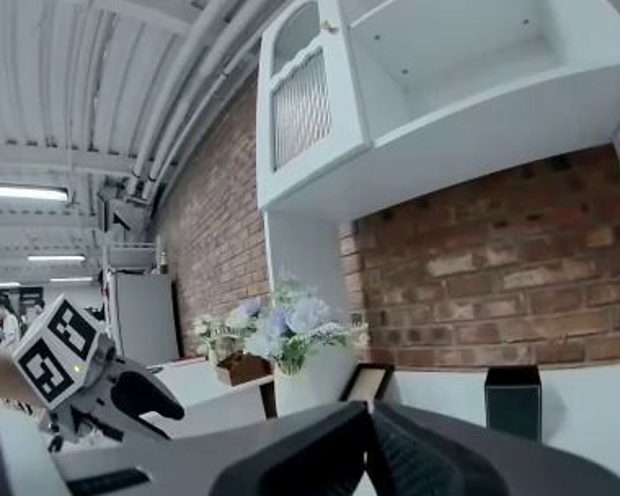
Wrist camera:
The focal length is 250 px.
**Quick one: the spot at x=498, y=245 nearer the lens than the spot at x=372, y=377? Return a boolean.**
true

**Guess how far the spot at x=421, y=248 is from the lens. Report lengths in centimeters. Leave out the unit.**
58.4

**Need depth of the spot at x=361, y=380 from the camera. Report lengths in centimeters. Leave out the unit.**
56.0

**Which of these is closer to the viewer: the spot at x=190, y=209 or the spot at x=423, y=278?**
spot at x=423, y=278

